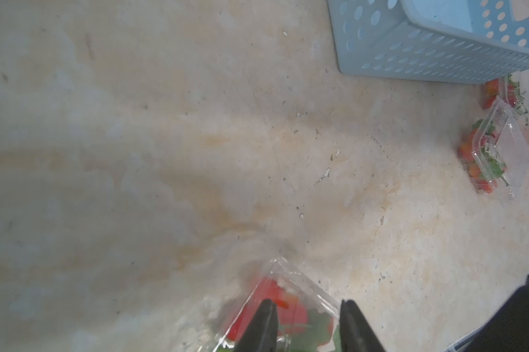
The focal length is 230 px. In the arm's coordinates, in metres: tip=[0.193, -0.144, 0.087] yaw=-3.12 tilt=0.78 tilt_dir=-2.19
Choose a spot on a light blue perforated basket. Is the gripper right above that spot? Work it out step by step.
Light blue perforated basket: pixel (422, 18)
Spot straight below the gripper: (245, 264)
Gap right in the image: about 0.085 m
Gap up in the image: about 0.147 m
Image right, in the arm's axes = (cos(yaw), sin(yaw)) = (cos(-3.12), sin(-3.12)) = (-1.000, -0.022)
Image up, in the arm's axes = (-sin(yaw), cos(yaw)) = (0.022, -1.000)
Move = gap right * image right + gap up * image up = 0.085 * (-1.000, -0.022) + 0.147 * (0.022, -1.000) = (-0.082, -0.149) m
Goal = tip + move = (0.193, -0.144) + (-0.082, -0.149) = (0.111, -0.293) m
Length of the move = sqrt((-0.082)^2 + (-0.149)^2) = 0.170 m
Lined up (within 0.02 m)? 0.170 >= 0.02, so no
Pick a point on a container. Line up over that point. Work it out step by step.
Container: pixel (484, 153)
Spot straight below the gripper: (245, 264)
Gap right in the image: about 0.292 m
Gap up in the image: about 0.097 m
Image right, in the arm's axes = (cos(yaw), sin(yaw)) = (cos(-3.12), sin(-3.12)) = (-1.000, -0.022)
Image up, in the arm's axes = (-sin(yaw), cos(yaw)) = (0.022, -1.000)
Move = gap right * image right + gap up * image up = 0.292 * (-1.000, -0.022) + 0.097 * (0.022, -1.000) = (-0.290, -0.103) m
Goal = tip + move = (0.193, -0.144) + (-0.290, -0.103) = (-0.097, -0.247) m
Length of the move = sqrt((-0.290)^2 + (-0.103)^2) = 0.308 m
Already lined up (within 0.02 m)? 0.308 >= 0.02, so no
